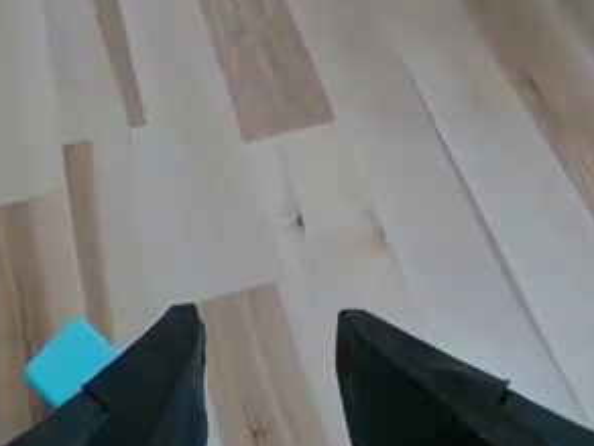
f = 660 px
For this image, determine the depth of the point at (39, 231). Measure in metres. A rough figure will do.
It's 0.30 m away.
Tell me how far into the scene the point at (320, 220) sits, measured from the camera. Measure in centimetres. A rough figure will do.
It's roughly 30 cm from the lens.
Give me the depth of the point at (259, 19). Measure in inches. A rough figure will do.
Estimated at 14 in.
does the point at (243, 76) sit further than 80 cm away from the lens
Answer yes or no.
no
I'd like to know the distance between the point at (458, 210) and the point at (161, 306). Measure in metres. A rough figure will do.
~0.14 m
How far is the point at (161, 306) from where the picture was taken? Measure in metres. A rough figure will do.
That's 0.28 m.
